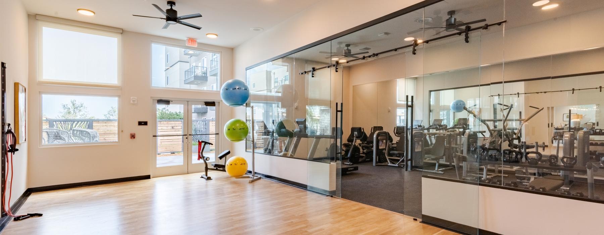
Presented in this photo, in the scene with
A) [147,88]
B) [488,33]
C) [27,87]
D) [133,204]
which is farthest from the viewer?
[147,88]

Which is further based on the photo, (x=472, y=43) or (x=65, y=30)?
(x=65, y=30)

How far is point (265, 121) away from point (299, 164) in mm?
1408

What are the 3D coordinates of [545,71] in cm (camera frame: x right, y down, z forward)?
(330, -62, 390)

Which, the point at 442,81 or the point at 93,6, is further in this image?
the point at 93,6

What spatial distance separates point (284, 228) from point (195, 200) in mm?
1902

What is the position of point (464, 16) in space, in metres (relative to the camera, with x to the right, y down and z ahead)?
(1.76, -1.10, 3.11)

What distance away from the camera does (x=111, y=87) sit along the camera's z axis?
6082mm

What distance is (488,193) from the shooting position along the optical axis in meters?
2.90

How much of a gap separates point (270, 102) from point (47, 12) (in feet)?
14.3

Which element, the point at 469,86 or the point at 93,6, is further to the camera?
the point at 93,6

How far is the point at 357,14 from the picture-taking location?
13.6ft

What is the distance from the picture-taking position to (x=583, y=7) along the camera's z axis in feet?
9.37

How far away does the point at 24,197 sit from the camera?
478 centimetres

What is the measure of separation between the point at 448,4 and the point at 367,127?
693cm

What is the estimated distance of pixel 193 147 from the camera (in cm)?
712

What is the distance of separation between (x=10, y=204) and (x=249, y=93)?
3.95 metres

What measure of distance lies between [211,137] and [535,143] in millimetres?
6463

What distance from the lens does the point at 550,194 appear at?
257 centimetres

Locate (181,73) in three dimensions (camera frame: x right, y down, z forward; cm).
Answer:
(-295, -108, 701)

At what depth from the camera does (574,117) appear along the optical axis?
2.94 metres

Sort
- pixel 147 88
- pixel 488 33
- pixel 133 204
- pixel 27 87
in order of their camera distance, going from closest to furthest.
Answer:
pixel 488 33 → pixel 133 204 → pixel 27 87 → pixel 147 88

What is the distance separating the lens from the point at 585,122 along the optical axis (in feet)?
9.29
